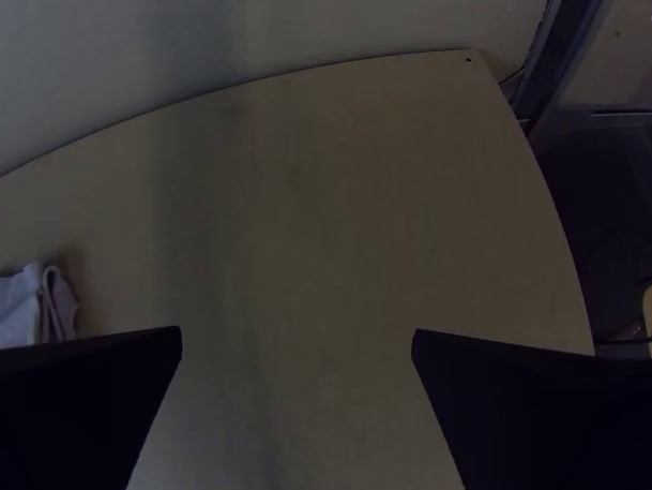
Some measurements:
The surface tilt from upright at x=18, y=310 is 85 deg.
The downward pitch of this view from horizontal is 72 deg.
